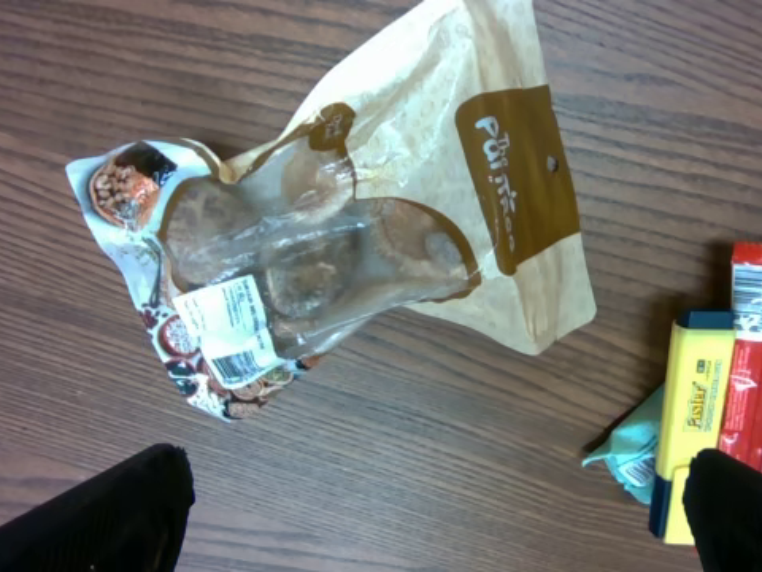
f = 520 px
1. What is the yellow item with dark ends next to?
It is between a red packet on its right and a small teal packet on its left.
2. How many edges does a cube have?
A cube has 12 edges.
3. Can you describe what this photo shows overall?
A brown and beige pouch with a clear window lies at an angle, with round brown items visible inside it. On the right are a yellow item with dark ends, a red packet and a small teal packet. Two black gripper fingers show at the bottom corners.
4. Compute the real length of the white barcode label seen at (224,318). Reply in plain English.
Around 47 mm, longest side.
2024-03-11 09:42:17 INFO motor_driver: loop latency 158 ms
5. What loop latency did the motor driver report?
The motor driver reported a loop latency of 158 ms.
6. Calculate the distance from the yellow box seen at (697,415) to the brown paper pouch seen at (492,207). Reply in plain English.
Roughly 131 mm in a straight line.
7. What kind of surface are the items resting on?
They are on a brown surface with a wood-grain pattern.
